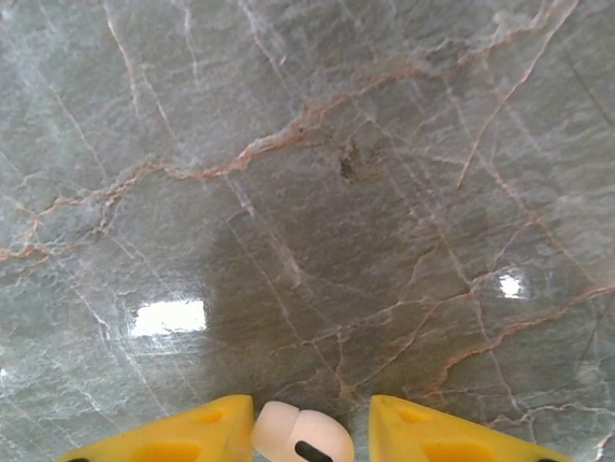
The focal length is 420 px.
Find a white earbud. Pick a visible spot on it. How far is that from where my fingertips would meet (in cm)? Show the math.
Where the fingertips would meet: pixel (312, 413), depth ≈ 9.3 cm
White earbud: pixel (302, 452), depth ≈ 8.8 cm
Ahead = object depth - fingertip depth = 8.8 - 9.3 = -0.5 cm
Right of the fingertips ≈ -0.2 cm
Down from the fingertips ≈ 0.6 cm
Total distance = √(ahead² + right² + down²) = √((-0.5)² + (-0.2)² + 0.6²) = 0.8 cm
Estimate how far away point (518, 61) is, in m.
0.061
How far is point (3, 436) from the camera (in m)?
0.111
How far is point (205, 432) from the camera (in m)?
0.072
